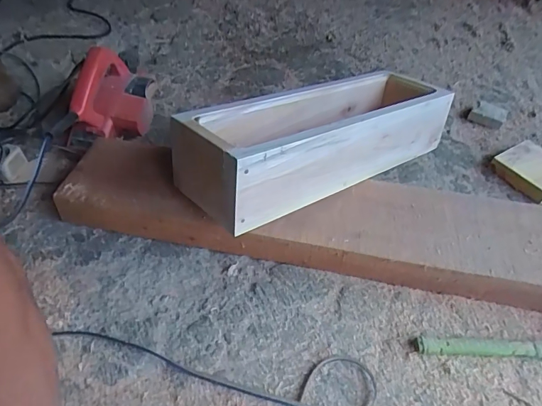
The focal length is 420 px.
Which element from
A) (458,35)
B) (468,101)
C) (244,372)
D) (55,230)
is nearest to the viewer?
(244,372)

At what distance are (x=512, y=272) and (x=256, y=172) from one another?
372 mm

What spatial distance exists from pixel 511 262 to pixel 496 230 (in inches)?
2.23

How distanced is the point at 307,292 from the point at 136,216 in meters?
0.27

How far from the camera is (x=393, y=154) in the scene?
2.296 ft

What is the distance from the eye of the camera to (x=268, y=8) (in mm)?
1189

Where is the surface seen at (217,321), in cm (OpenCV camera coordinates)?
(-7.4, 16.2, 57.8)

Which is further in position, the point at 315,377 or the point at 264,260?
the point at 264,260

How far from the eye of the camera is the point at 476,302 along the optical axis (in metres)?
0.61

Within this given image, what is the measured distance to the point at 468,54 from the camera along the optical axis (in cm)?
113.9

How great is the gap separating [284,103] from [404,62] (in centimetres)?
57.2

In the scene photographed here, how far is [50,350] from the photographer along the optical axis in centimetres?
28.8

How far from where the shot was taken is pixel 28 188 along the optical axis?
0.72 metres

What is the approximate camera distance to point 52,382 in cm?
28.9

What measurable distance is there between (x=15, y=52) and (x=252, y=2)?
66.2 cm

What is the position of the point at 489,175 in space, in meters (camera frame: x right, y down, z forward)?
(0.410, -0.051, 0.801)

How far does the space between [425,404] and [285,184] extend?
1.049 feet

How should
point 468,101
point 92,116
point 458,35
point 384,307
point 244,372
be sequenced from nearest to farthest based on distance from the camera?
1. point 244,372
2. point 384,307
3. point 92,116
4. point 468,101
5. point 458,35

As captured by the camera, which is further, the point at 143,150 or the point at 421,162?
the point at 421,162

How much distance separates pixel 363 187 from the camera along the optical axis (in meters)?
0.67

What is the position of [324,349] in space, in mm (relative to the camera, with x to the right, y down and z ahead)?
(70, 193, 558)

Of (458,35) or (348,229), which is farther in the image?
(458,35)

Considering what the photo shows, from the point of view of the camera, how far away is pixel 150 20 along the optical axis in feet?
3.62
